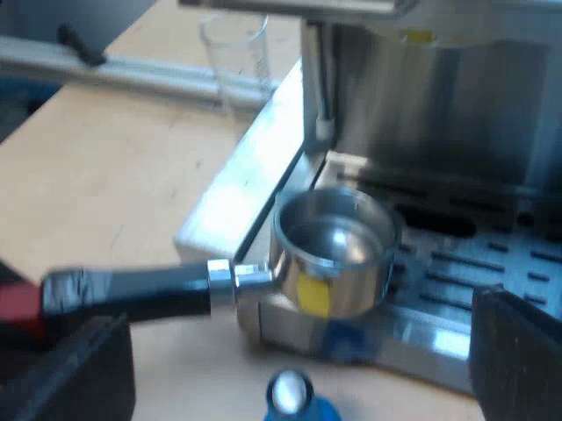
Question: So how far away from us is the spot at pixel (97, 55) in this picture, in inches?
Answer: 22.6

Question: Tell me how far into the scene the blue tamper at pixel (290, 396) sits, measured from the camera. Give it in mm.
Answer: 269

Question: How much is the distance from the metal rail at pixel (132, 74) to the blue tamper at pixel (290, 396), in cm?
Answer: 40.8

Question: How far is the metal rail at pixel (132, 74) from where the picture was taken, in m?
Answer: 0.557

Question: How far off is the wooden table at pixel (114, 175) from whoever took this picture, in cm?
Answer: 50.1

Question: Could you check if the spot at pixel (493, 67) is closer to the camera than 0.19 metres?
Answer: no

